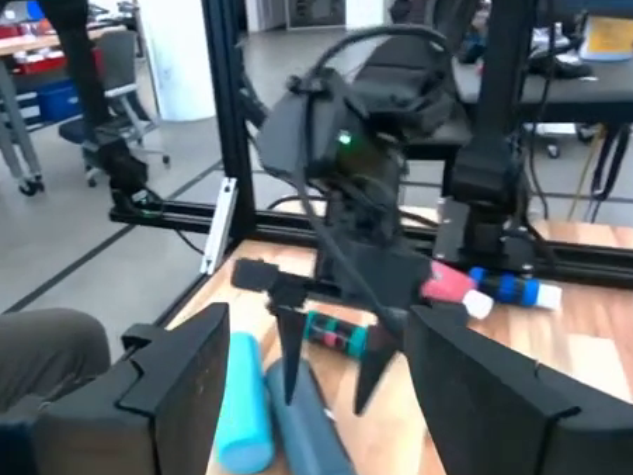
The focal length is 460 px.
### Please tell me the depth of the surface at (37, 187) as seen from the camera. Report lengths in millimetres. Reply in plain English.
3229 mm from the camera.

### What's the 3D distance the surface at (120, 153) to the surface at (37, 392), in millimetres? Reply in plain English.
My estimate is 434 mm.

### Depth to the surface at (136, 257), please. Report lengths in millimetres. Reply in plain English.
Approximately 2384 mm.

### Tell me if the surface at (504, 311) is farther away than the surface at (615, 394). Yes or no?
Yes

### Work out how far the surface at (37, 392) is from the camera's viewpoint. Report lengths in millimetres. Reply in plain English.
Approximately 727 mm.

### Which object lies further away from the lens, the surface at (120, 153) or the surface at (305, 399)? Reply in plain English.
That would be the surface at (120, 153).

